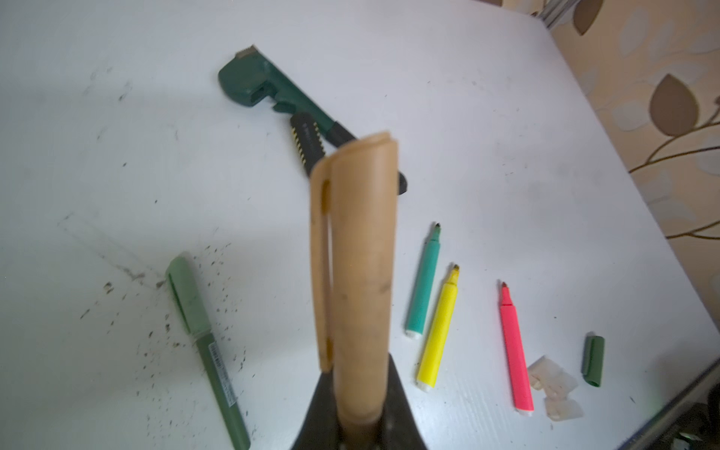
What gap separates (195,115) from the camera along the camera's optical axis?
0.245 m

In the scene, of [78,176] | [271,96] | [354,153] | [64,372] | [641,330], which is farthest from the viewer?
[641,330]

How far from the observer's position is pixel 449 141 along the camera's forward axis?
351mm

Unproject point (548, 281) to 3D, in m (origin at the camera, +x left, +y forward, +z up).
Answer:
(-0.244, 0.324, -0.069)

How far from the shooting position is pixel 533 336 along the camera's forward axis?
0.946 feet

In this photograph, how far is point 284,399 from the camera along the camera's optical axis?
0.636 feet

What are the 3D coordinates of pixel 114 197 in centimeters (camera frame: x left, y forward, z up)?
(19.7, 20.1, 2.0)

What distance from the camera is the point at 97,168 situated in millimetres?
204

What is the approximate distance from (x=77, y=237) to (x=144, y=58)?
0.174m

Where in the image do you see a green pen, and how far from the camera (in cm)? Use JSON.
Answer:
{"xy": [224, 385], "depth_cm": 17.8}

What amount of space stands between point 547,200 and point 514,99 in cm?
18.3

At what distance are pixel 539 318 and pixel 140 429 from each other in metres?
0.384

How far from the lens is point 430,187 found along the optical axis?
31.1cm

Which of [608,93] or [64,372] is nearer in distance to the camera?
[64,372]

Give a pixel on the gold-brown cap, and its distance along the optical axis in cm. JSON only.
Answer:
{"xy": [356, 233], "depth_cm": 5.1}

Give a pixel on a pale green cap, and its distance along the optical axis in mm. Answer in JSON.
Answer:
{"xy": [185, 296], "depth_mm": 186}

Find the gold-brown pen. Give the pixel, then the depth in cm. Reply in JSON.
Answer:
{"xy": [358, 405], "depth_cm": 6.0}

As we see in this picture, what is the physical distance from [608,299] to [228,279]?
480mm

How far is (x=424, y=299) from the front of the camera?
0.246m

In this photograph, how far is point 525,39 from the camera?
0.535 m

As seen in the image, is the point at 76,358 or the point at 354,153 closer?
the point at 354,153
